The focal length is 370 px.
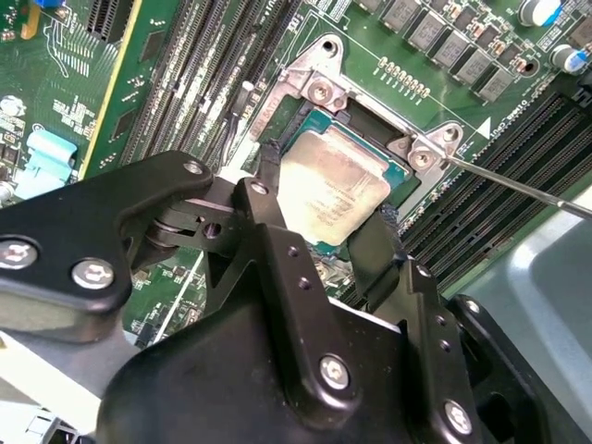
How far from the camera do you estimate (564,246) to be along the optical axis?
15.1 centimetres

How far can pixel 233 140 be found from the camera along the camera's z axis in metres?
0.143

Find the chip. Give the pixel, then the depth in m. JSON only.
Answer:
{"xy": [331, 181], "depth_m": 0.144}

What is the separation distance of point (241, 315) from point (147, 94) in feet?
0.329

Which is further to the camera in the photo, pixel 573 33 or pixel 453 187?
pixel 453 187

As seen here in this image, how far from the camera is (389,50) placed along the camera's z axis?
124 mm

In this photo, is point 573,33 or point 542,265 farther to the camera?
point 542,265

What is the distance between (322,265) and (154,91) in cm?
10.1

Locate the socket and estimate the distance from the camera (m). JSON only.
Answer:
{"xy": [363, 114], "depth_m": 0.135}

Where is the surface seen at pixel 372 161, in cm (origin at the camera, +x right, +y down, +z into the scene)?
(3.0, -2.3, 14.1)

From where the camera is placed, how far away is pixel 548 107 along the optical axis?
12.9 centimetres

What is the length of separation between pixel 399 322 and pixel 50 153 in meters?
0.145

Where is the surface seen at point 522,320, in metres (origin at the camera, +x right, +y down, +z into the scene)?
(0.094, 0.041, 0.149)

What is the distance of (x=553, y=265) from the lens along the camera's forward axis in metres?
0.151

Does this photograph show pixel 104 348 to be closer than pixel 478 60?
Yes

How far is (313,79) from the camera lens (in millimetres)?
127

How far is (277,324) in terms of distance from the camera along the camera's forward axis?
0.070 m

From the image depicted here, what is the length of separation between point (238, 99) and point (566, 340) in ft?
0.486

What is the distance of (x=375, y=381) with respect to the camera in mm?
73
